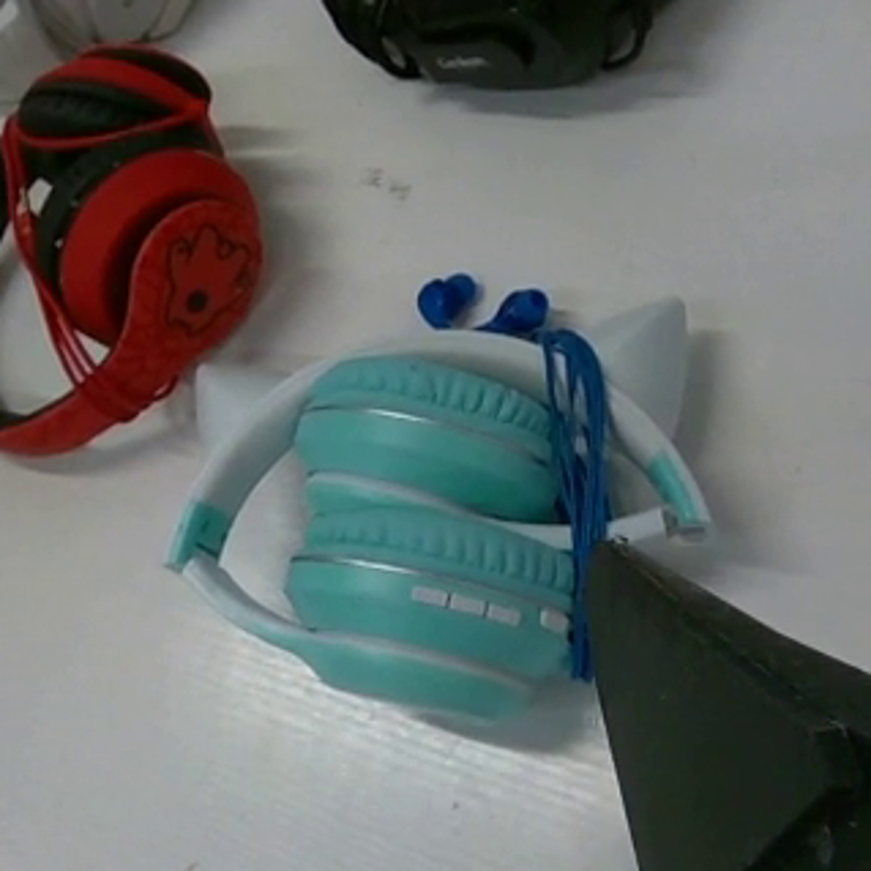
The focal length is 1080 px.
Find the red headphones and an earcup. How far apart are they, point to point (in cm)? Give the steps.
Red headphones: at (143, 238), depth ~ 39.4 cm
Earcup: at (440, 430), depth ~ 30.9 cm
Difference across the image ~ 12.2 cm
Depth difference = 39.4 - 30.9 = 8.5 cm
Total distance = sqrt(difference across the image**2 + depth difference**2) = sqrt(12.2**2 + 8.5**2) = 14.9 cm
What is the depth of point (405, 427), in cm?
31.3
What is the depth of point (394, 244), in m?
0.430
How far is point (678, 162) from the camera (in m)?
0.387
